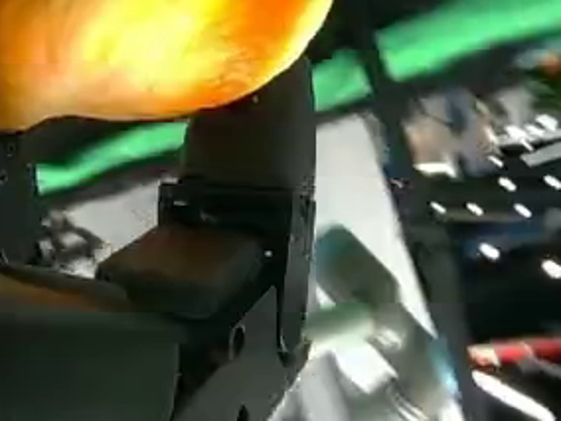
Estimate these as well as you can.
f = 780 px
The scene depth at the spot at pixel 332,309 is 1.44 metres.
In this image, the depth of the spot at pixel 486,263 is roughly 5.20 metres.
Between the spot at pixel 455,48 and the spot at pixel 532,200, the distance is 4.39 metres.
Ranking the spot at pixel 455,48 and the spot at pixel 540,186 by depth, the farther comes out as the spot at pixel 540,186.
Measured from the camera, the closer of the spot at pixel 368,309 and the spot at pixel 552,80 is the spot at pixel 368,309.
The spot at pixel 532,200 appears at a camera distance of 5.06 metres.
The distance separating the spot at pixel 486,263 and the spot at pixel 332,309 is roughly 3.96 metres.
